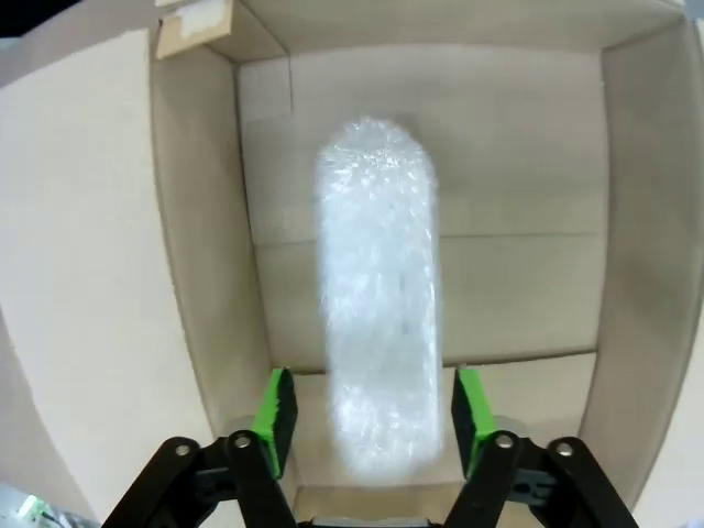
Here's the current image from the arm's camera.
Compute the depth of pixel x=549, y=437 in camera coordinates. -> About 28.7 cm.
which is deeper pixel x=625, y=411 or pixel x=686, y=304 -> Pixel x=625, y=411.
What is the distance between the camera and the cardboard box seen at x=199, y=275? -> About 18.6 cm.
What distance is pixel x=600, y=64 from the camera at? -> About 20.6 cm.
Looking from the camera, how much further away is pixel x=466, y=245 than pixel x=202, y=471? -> About 15.8 cm.
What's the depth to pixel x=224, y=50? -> About 19.4 cm.
